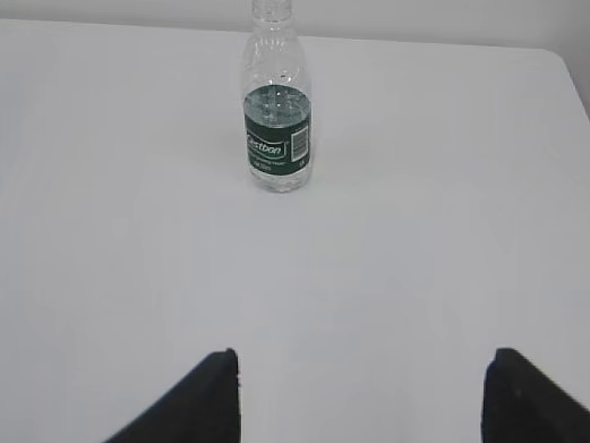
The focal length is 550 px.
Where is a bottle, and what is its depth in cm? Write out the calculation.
Location: (276, 108)
Opposite edges: (241, 96), (311, 96)
Apparent span = 311 - 241 = 70 px
Actual span ~ 5.7 cm
Depth = focal length * actual span / apparent span = 550 * 5.7 / 70 = 44.8 cm
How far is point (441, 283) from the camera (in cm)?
46.4
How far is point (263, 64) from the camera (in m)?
0.429
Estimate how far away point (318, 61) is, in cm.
66.6
